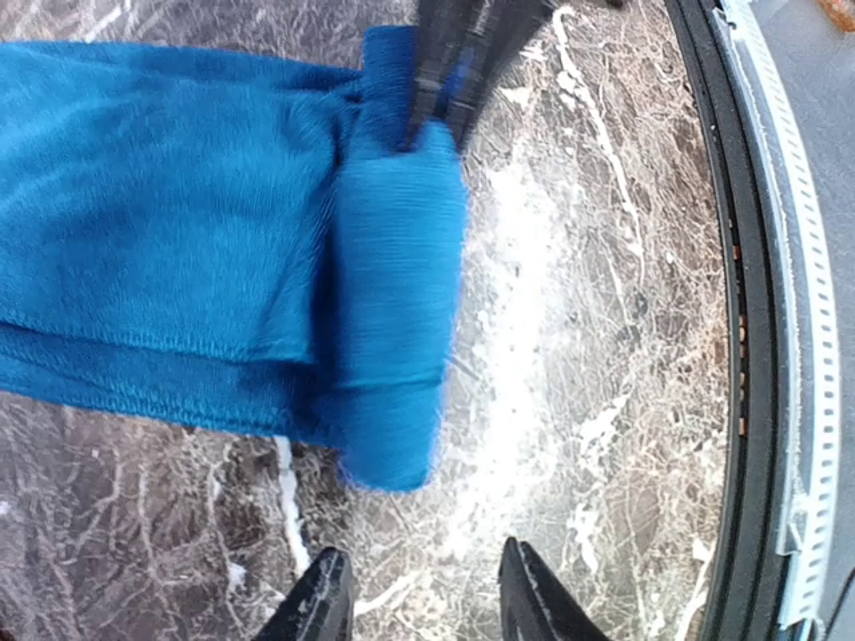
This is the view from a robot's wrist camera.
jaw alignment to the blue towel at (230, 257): Left: 6.7 cm / up: 4.7 cm
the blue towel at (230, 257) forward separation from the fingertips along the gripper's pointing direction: 8.1 cm
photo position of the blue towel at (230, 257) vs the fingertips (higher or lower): Higher
